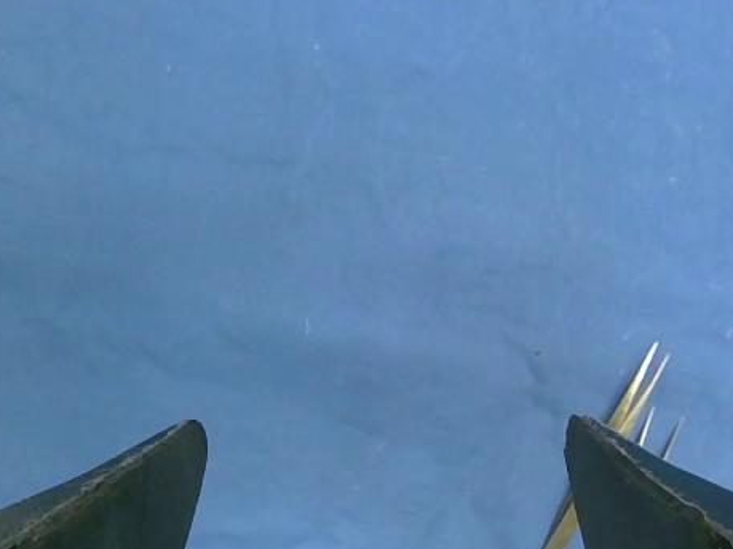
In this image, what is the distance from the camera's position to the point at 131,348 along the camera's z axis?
0.872 ft

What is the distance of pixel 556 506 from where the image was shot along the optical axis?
290 millimetres

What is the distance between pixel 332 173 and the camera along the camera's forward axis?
0.863ft

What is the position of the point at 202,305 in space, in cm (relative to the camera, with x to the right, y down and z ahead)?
(-6.8, 1.3, 26.4)

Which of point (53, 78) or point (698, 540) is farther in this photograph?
point (53, 78)

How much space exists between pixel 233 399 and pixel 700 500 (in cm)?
21.6

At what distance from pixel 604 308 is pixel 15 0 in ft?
0.885

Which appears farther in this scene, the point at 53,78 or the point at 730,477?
the point at 730,477

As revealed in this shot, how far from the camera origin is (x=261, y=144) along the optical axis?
26.0cm

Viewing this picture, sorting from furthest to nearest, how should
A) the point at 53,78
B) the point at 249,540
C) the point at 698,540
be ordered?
the point at 249,540
the point at 53,78
the point at 698,540

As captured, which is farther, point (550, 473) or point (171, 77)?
point (550, 473)

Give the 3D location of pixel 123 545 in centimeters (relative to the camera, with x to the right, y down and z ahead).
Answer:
(-4.0, 4.5, 10.4)

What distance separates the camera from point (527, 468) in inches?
11.23

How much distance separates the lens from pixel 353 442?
0.910 feet

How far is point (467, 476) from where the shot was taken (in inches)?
11.16

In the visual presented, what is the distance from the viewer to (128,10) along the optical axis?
0.837 feet

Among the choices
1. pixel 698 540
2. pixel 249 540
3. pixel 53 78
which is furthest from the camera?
pixel 249 540

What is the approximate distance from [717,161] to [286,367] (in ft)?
0.722

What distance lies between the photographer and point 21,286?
0.855ft

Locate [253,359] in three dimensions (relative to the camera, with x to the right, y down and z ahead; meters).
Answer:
(-0.048, 0.037, 0.268)

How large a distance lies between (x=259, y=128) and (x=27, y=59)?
0.089m

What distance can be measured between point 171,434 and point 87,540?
0.123 ft

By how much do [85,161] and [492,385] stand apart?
0.193 metres
